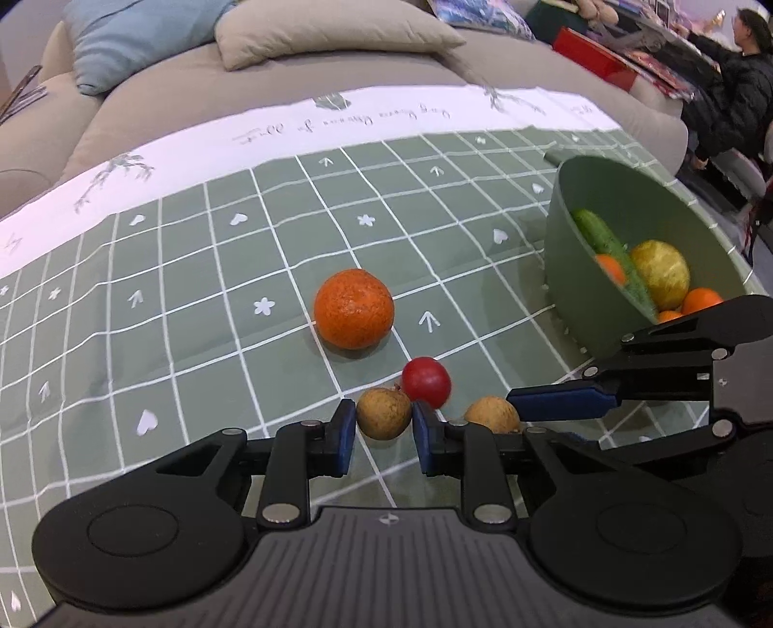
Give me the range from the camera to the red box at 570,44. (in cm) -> Roughly 74.4 cm
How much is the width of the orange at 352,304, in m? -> Roughly 0.045 m
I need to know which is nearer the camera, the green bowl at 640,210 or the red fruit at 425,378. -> The red fruit
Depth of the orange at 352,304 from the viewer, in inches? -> Roughly 7.5 in
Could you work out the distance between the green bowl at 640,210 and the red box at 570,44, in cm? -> Roughly 93.6 cm
